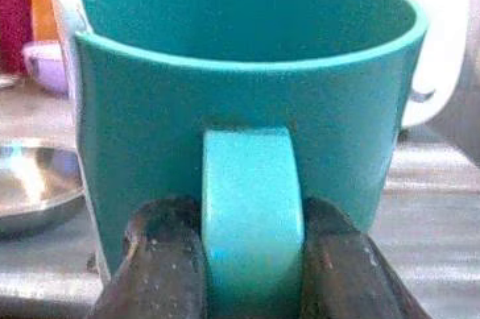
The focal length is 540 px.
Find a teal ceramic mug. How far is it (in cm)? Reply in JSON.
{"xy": [241, 87], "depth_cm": 8.2}
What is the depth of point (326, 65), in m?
0.081
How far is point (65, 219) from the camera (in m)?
0.417
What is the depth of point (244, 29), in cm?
15.1
